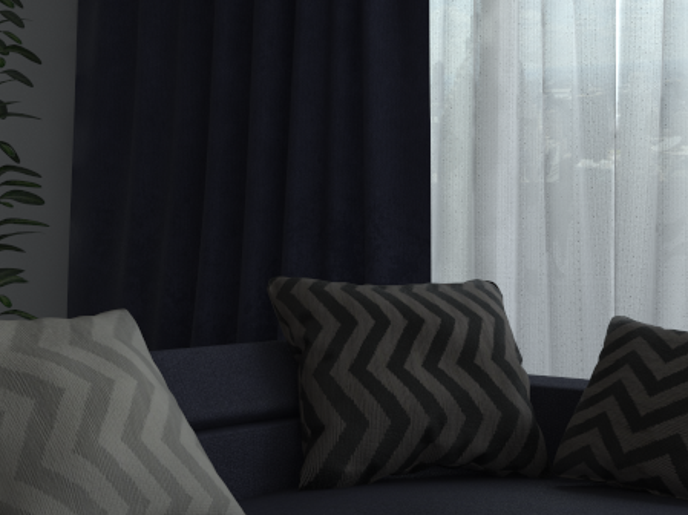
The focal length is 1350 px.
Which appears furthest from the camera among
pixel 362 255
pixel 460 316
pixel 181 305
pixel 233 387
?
pixel 181 305

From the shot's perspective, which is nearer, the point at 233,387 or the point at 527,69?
the point at 233,387

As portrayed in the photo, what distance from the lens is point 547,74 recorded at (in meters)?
3.80

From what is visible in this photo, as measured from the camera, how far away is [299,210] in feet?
14.2

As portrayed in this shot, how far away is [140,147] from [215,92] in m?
0.41

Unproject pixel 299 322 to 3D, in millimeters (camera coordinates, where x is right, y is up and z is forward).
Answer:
(-95, -140, 3009)

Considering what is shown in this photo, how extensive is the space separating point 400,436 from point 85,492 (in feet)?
2.87

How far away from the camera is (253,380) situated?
9.62 feet

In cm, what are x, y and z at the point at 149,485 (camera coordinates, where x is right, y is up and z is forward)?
(-31, -37, 228)

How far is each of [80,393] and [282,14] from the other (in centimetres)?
238

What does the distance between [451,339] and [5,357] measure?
1.08 m

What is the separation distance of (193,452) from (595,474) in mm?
886

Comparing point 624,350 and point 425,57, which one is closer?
point 624,350

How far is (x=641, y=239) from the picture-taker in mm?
3699

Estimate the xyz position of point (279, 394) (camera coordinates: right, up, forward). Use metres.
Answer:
(-0.14, -0.29, 2.96)

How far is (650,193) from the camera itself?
3.69 metres

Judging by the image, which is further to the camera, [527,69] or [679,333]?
[527,69]

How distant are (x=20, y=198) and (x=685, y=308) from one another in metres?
2.02

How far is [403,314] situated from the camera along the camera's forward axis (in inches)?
119

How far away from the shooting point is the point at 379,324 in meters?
3.00

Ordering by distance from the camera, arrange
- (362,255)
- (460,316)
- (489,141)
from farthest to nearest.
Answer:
(362,255) → (489,141) → (460,316)

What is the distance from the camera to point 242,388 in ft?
9.51

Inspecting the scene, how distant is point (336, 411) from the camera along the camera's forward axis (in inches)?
113
